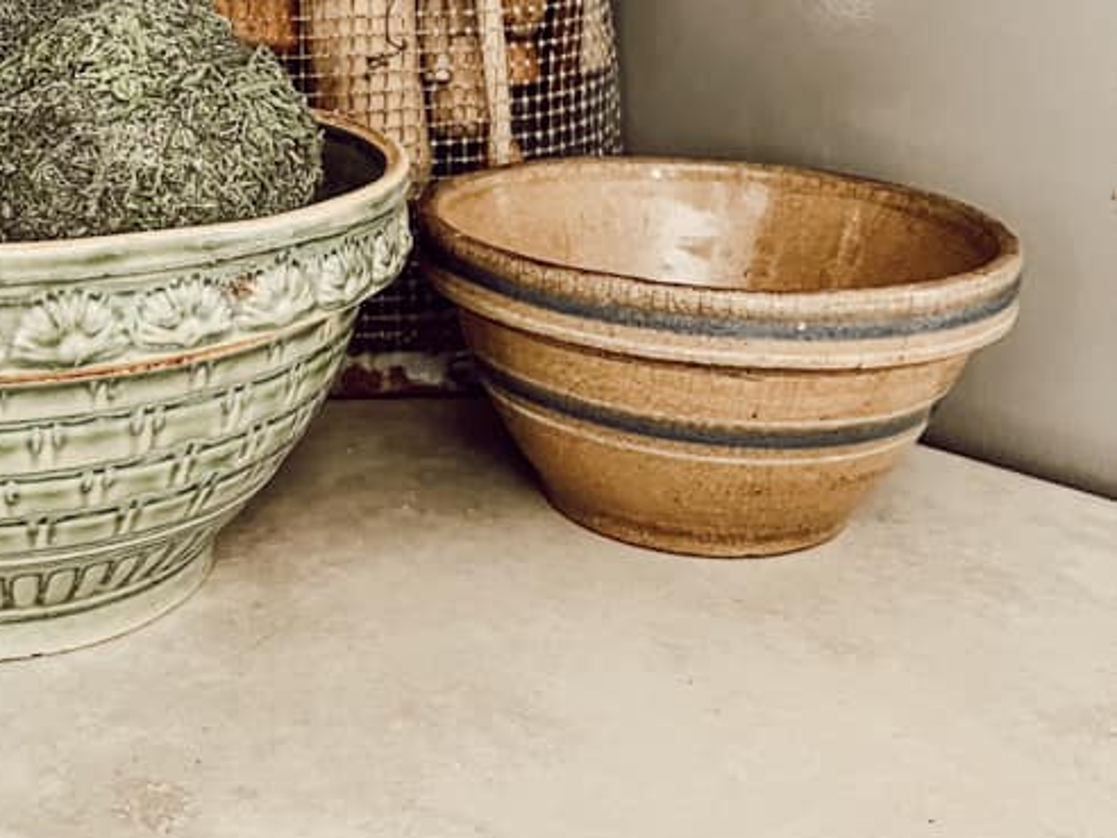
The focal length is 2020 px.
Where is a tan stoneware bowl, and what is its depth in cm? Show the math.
Pixel: (714, 337)
Endpoints: (464, 319), (1000, 337)
Size in pixels = √((1000 − 464)² + (337 − 319)²) = 536 px
True size ≈ 18.5 cm
Depth = focal length × true size ÷ size in pixels = 2020 × 18.5 ÷ 536 = 69.7 cm
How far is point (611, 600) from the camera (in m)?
0.693
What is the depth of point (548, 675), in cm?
64.9
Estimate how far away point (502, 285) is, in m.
0.693
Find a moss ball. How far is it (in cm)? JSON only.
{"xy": [130, 128], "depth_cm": 60.6}
